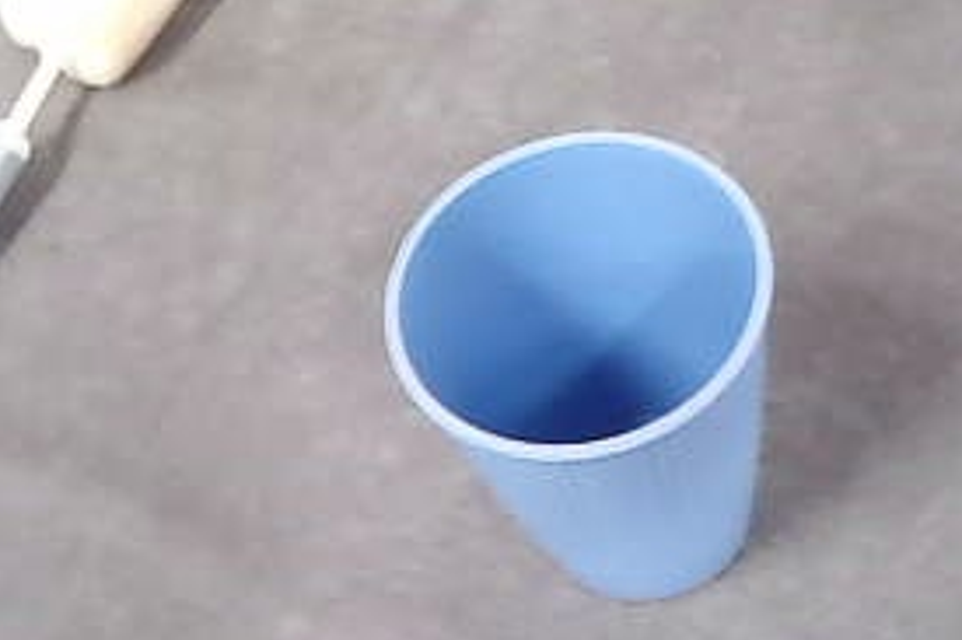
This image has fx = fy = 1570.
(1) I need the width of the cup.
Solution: 7.9 centimeters
